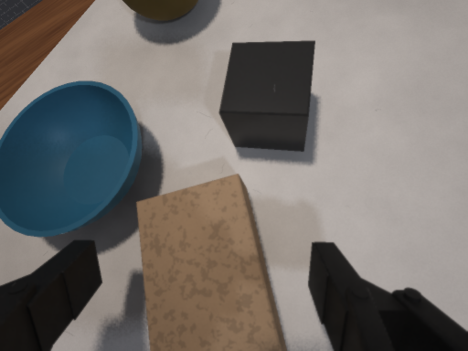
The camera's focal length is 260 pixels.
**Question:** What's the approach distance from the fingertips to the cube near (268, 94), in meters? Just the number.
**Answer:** 0.033

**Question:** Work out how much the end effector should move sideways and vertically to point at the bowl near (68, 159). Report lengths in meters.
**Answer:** left: 0.104 and up: 0.026

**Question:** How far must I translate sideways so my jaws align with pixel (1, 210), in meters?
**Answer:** left: 0.115

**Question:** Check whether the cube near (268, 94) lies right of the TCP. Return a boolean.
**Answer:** True

